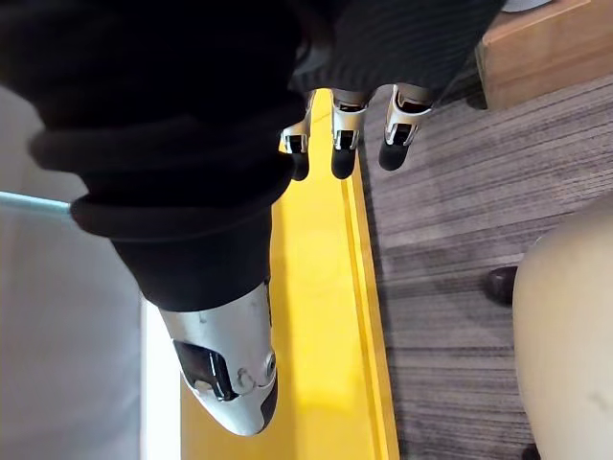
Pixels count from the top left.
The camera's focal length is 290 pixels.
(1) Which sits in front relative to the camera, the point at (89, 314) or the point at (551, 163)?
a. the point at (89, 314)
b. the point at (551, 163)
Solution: b
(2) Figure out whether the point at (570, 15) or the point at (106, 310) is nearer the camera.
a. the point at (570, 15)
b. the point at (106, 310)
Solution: a
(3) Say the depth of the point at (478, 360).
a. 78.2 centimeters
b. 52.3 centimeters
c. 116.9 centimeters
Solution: b
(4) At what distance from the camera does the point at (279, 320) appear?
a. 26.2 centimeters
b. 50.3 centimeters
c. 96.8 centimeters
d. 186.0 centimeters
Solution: b
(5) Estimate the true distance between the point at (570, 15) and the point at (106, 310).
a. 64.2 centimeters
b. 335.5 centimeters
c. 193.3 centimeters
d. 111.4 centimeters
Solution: d
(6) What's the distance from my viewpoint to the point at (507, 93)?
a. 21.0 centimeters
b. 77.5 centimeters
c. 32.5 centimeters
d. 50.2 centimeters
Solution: d
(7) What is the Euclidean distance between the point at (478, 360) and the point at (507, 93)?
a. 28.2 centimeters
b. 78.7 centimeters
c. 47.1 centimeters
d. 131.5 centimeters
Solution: c
